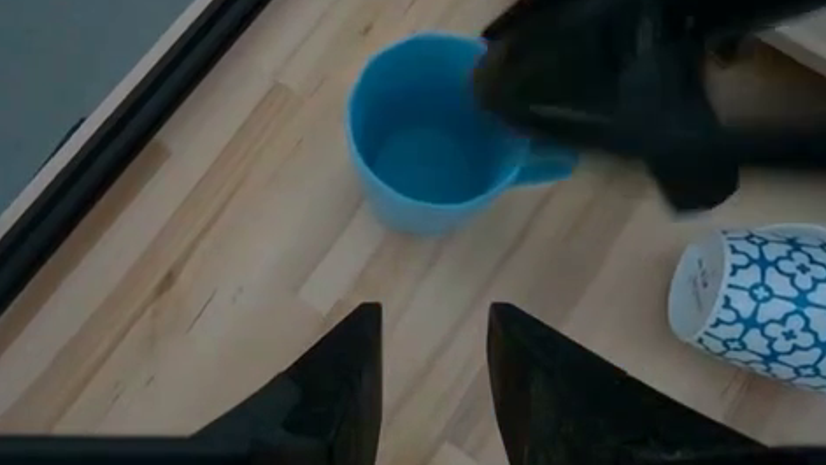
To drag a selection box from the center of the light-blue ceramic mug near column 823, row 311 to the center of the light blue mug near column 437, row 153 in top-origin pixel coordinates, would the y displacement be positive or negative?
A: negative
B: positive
A
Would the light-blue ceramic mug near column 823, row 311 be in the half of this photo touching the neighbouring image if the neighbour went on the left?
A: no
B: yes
A
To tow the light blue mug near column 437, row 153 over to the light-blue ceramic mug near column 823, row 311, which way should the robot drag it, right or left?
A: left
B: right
B
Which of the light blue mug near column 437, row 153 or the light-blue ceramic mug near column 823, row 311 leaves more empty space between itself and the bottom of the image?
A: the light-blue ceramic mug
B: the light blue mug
B
